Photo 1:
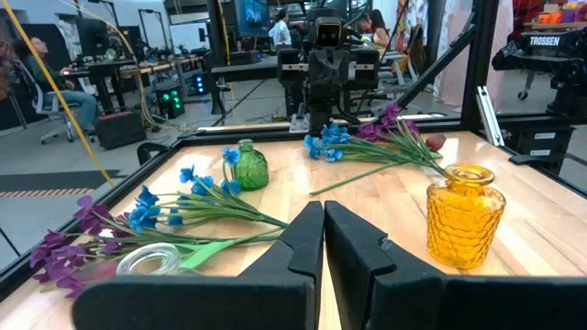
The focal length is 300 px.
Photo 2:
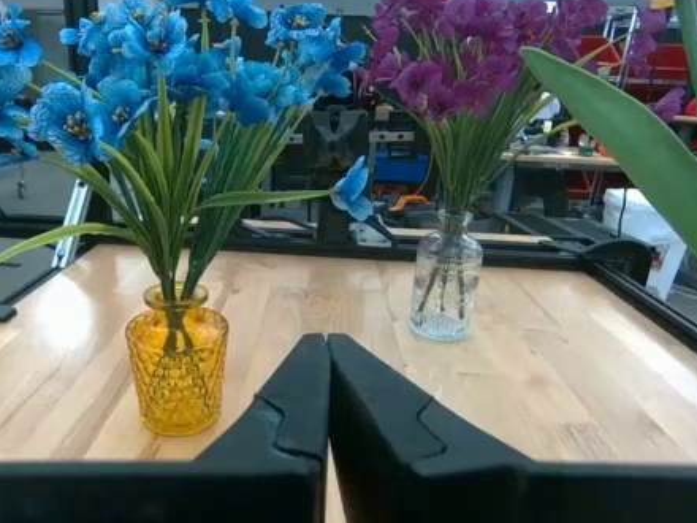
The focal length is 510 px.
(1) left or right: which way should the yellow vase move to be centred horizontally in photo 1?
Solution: left
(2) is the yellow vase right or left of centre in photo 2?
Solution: left
